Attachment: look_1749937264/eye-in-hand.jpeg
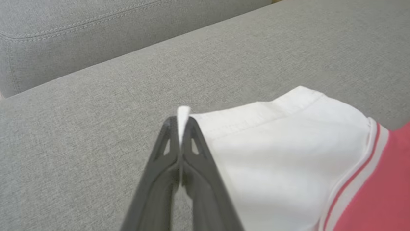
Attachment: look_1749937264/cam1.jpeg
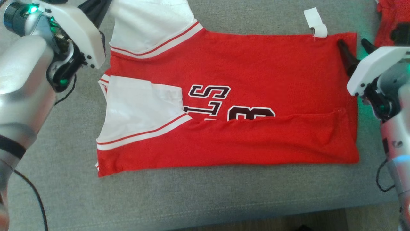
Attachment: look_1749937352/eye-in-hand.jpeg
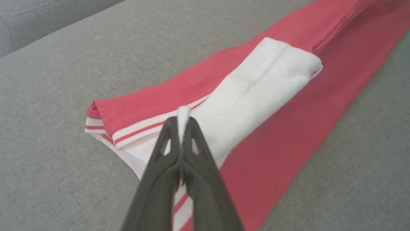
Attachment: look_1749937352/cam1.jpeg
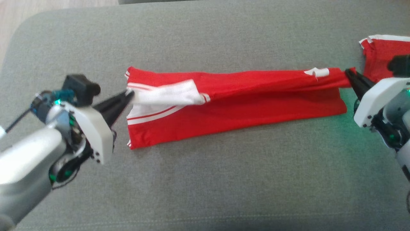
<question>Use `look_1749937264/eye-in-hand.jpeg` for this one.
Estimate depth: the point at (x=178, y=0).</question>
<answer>Maybe 0.393 meters.</answer>
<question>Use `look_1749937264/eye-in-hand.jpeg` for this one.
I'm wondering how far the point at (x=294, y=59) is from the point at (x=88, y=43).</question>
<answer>Around 0.280 meters, point to point.</answer>
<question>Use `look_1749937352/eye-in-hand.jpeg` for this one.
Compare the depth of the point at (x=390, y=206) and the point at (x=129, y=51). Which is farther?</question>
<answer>The point at (x=129, y=51) is further away.</answer>
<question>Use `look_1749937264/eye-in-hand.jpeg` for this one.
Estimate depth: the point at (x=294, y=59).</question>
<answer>About 0.263 meters.</answer>
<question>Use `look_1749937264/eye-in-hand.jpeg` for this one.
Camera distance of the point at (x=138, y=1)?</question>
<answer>Roughly 0.361 meters from the viewpoint.</answer>
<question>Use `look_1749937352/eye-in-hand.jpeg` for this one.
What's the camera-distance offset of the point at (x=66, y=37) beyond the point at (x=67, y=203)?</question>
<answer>0.120 meters.</answer>
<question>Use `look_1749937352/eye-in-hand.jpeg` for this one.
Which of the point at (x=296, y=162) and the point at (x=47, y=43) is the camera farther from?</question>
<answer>That would be the point at (x=47, y=43).</answer>
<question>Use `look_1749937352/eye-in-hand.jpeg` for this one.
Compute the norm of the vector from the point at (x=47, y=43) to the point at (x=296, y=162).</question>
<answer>About 0.344 meters, straight-line.</answer>
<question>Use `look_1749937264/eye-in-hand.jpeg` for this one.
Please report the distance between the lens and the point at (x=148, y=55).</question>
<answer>It's 0.273 meters away.</answer>
